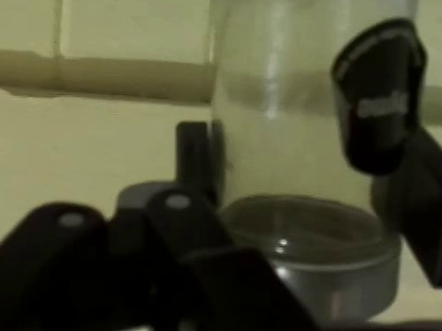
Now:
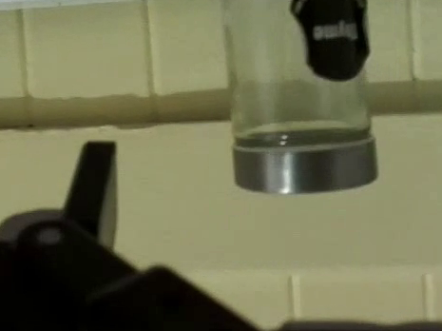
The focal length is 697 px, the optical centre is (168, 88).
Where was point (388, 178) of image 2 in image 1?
hidden
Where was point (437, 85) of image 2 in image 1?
hidden
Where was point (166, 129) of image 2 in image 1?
[72, 103]
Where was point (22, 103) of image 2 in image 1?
out of view
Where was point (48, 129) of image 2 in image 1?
out of view
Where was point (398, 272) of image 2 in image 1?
hidden
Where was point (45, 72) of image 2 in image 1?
out of view
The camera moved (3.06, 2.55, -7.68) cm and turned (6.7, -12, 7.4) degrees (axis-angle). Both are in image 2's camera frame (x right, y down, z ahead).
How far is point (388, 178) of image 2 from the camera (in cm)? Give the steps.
Match in image 1: hidden, so can't triangulate
Estimated depth ≈ 42.5 cm
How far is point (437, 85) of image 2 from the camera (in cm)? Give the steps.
Match in image 1: hidden, so can't triangulate
Estimated depth ≈ 43.3 cm
